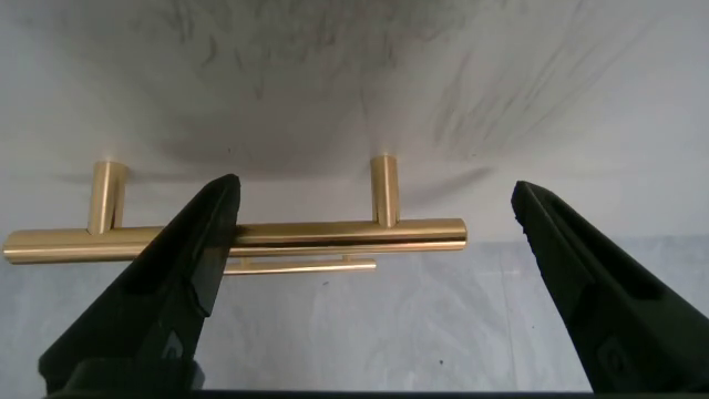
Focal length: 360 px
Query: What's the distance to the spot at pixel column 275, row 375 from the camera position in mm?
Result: 484 mm
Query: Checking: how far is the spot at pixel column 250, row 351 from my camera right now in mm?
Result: 487 mm
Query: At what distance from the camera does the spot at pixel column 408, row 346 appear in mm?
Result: 503 mm
